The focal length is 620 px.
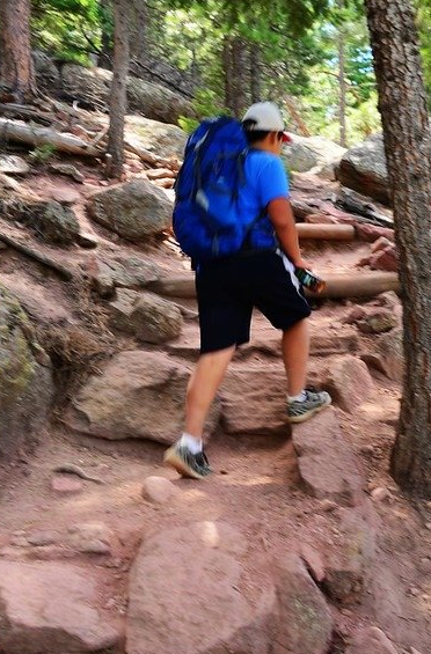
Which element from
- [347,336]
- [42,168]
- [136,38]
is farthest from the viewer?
[136,38]

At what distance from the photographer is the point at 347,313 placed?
6.52 metres

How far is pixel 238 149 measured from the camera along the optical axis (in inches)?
135

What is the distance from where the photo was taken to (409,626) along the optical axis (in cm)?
311

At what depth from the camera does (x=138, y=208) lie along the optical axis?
722cm

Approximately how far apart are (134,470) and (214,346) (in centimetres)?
101

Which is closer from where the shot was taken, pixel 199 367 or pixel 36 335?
pixel 199 367

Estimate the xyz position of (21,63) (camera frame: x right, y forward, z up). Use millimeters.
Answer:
(-3164, 10120, 4315)

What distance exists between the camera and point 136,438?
4.35 m

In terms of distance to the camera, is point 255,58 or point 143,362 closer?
point 143,362

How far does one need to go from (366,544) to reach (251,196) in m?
1.99

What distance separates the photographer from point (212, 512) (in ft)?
11.1

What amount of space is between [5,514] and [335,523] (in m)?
1.76

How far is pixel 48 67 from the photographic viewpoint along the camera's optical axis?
43.3 ft

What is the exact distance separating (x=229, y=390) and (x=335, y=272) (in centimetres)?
323

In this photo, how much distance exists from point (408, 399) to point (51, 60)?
12433 mm

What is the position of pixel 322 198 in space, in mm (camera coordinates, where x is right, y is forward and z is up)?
(1845, 10558, 2214)

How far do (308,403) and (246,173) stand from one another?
5.51ft

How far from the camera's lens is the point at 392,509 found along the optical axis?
3.94 m

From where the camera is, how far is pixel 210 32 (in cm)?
942

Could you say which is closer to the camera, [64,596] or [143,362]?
[64,596]

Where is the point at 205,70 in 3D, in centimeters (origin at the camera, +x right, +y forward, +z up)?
(-28, 1786, 749)

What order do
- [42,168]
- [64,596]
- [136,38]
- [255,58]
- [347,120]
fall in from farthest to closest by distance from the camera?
[347,120] → [136,38] → [255,58] → [42,168] → [64,596]
